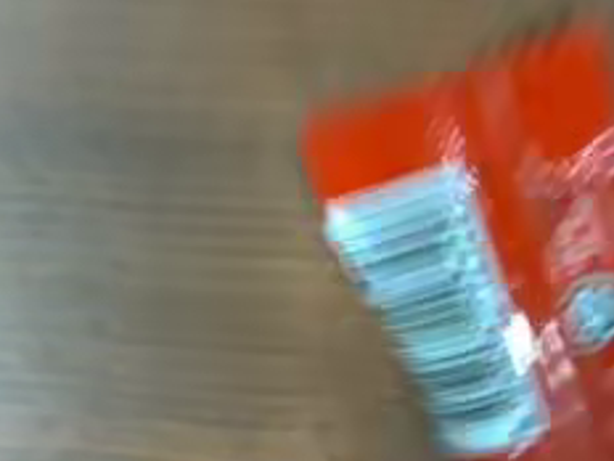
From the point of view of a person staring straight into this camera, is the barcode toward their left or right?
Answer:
left
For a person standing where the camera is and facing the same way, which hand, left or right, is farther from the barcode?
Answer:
left
